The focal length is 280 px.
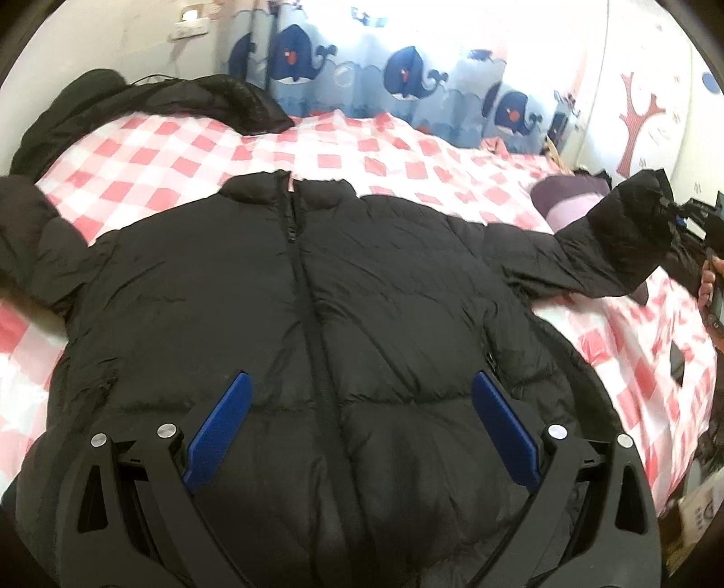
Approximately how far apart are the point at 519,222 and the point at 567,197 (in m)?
0.184

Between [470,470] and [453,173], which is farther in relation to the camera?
[453,173]

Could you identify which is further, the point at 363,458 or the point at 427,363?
the point at 427,363

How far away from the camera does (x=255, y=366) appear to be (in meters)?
0.157

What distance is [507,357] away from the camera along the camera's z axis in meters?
0.215

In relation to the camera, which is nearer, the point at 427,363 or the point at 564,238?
the point at 427,363

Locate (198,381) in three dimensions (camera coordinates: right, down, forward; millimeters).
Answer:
(-96, 51, 140)

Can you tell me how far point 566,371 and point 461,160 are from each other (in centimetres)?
70.4

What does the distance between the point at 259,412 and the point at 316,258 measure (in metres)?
0.203

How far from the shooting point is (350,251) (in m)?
0.327

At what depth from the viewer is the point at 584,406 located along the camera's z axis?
178 mm

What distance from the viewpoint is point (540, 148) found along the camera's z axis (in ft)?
3.225

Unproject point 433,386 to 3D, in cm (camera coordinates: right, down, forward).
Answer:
(4.9, 6.2, 17.7)

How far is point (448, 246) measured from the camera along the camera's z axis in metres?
0.380

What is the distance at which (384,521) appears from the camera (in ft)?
0.328

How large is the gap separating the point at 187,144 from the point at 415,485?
0.676 metres

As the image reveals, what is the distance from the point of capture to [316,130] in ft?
2.205

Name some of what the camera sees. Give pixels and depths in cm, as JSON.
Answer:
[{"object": "pink-and-white checked bed", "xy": [407, 158], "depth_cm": 63.8}, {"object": "black puffer jacket", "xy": [317, 308], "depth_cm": 22.6}]
